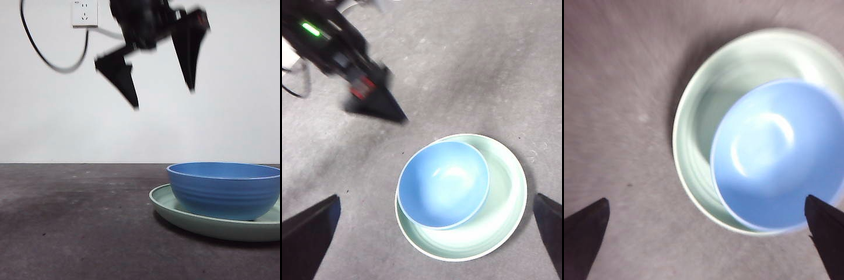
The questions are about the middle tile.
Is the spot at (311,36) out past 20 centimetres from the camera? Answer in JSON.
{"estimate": true}
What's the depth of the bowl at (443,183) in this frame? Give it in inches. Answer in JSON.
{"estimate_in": 16.7}
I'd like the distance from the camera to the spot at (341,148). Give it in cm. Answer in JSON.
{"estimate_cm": 55.2}
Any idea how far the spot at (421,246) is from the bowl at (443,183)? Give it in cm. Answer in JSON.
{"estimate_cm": 10.1}
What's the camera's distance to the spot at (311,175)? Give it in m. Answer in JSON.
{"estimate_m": 0.540}
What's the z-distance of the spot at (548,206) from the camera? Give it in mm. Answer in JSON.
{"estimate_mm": 103}
